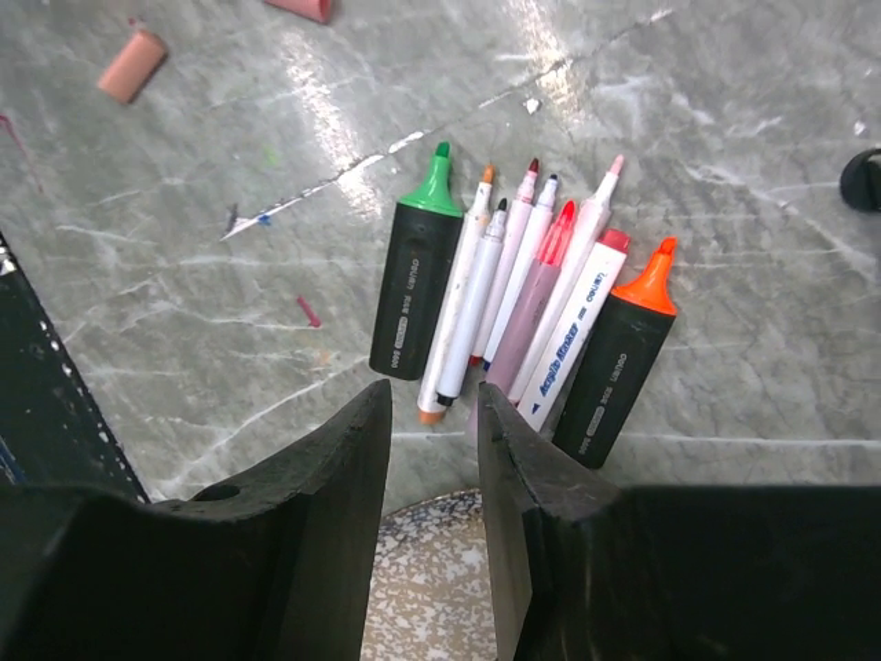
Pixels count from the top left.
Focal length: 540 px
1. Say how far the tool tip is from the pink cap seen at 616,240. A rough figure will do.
106mm
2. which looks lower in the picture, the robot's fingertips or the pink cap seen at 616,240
the robot's fingertips
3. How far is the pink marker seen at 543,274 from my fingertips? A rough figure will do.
85mm
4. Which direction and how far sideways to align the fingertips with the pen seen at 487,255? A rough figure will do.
right: 19mm
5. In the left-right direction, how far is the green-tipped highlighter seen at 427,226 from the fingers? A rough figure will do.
left: 5mm
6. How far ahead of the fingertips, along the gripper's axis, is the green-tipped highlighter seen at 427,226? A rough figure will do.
86mm
